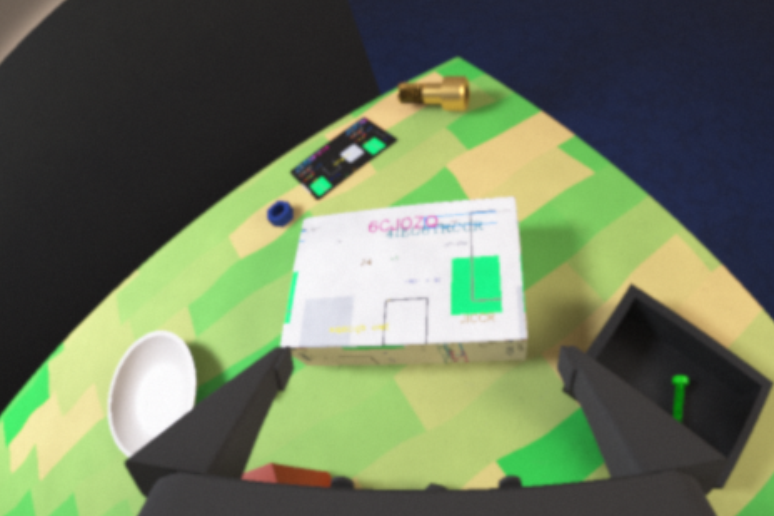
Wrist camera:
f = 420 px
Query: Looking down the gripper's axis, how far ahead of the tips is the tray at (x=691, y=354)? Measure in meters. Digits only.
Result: 0.051
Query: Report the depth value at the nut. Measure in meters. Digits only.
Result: 0.323
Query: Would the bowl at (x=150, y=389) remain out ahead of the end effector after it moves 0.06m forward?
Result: Yes.
